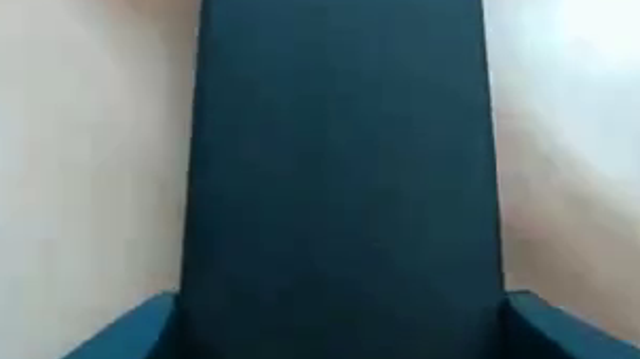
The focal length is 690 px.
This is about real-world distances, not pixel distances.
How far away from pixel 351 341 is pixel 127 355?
0.030m

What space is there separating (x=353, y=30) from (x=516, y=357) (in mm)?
56

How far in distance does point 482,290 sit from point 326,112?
35mm

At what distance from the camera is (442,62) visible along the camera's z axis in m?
0.110

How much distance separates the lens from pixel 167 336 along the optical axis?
88 millimetres

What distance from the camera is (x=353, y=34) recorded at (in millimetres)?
112

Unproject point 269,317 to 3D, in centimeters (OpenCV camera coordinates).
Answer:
(-0.7, 1.9, 9.3)

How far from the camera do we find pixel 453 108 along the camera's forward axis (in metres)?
0.107

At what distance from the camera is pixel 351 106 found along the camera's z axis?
10.7 centimetres

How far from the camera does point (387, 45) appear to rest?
0.111 m

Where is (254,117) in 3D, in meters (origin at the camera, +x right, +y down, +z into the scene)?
(-0.010, -0.009, 0.105)

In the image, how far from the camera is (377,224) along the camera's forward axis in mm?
100

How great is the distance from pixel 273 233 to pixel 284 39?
0.032 meters

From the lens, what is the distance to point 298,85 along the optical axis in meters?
0.108

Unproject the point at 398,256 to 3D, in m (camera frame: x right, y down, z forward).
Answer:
(0.011, 0.011, 0.098)

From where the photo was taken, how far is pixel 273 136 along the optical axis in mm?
104
